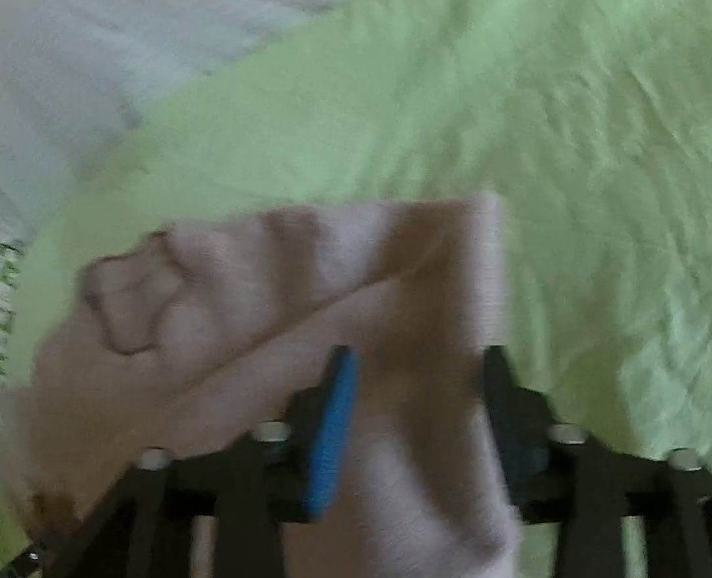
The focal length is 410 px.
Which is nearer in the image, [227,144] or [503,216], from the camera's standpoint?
[503,216]

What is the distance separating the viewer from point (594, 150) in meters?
0.139

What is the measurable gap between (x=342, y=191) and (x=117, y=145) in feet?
0.792

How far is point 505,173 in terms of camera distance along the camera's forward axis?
163 mm

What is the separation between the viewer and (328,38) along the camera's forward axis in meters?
0.214

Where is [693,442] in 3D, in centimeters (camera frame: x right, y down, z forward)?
(10.4, 5.4, 8.9)

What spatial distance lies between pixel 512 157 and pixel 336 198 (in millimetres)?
91

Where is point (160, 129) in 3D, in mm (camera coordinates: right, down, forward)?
(-162, -121, 279)

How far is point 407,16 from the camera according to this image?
190mm

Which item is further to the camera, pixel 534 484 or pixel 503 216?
pixel 503 216

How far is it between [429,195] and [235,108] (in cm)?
15.4

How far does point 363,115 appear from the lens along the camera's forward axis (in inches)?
8.11

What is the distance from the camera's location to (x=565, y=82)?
0.154 m

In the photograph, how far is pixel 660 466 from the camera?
61 millimetres

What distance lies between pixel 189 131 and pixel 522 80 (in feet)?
0.749

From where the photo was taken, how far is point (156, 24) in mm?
203

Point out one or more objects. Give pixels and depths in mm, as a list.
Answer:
- green sheet [685, 115]: 115 mm

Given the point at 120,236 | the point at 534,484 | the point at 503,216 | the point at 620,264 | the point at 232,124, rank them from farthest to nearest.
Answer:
the point at 120,236, the point at 232,124, the point at 503,216, the point at 620,264, the point at 534,484
